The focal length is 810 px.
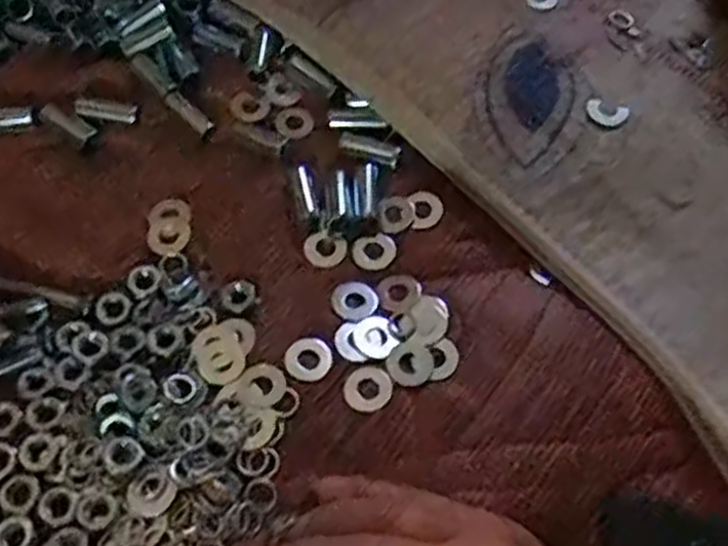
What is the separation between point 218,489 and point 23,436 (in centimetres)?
8.9

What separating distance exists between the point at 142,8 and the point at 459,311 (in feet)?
0.812

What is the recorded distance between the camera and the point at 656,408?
37.1 centimetres

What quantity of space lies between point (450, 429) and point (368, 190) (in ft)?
0.428

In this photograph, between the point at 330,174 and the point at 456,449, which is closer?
the point at 456,449

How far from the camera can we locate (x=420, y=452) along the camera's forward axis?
1.138ft

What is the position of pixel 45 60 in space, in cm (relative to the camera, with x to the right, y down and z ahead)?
(-17.6, -11.7, 44.1)

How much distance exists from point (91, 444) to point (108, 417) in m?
0.013

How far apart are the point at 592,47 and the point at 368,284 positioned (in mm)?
182

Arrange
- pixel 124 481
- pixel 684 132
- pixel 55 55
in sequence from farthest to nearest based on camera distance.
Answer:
pixel 55 55 > pixel 684 132 > pixel 124 481

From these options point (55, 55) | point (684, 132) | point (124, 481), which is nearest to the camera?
point (124, 481)

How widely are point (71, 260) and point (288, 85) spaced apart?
0.497 feet

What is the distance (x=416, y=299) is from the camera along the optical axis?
386 millimetres

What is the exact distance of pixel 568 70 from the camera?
42.5 centimetres

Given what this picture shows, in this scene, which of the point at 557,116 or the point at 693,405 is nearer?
the point at 693,405

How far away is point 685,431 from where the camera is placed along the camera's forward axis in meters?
0.370

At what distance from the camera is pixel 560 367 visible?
0.371 m

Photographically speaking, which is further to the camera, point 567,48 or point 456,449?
point 567,48

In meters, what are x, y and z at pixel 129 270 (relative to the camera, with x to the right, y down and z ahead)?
(-0.114, -0.001, 0.391)

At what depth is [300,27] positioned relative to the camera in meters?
0.440

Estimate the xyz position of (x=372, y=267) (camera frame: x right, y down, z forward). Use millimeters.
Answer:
(4, -3, 400)

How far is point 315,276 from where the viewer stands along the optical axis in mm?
395

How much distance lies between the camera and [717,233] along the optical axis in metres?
0.396
